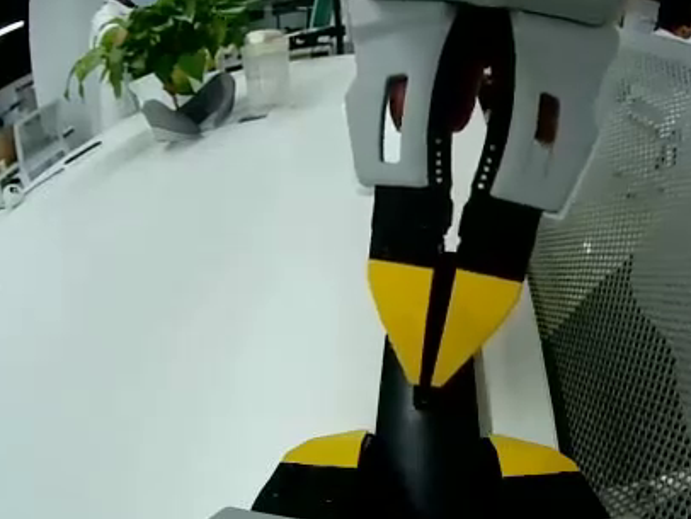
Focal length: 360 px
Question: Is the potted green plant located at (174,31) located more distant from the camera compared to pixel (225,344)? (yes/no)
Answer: Yes

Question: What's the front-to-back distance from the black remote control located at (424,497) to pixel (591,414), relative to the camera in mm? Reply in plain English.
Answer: Close to 44 mm.

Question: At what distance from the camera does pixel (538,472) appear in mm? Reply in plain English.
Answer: 68 mm, roughly.

